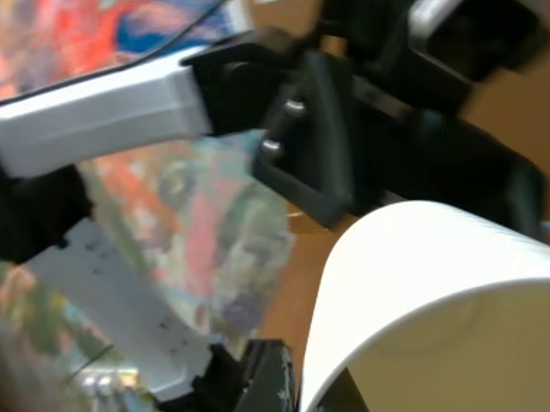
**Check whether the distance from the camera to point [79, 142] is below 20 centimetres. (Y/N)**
N

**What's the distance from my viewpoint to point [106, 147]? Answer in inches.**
13.5 inches

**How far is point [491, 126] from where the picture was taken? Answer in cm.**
79.8 centimetres

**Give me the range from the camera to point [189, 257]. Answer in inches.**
46.4 inches

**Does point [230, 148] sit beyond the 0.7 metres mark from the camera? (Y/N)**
Y

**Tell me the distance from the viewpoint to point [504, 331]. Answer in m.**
0.117 metres

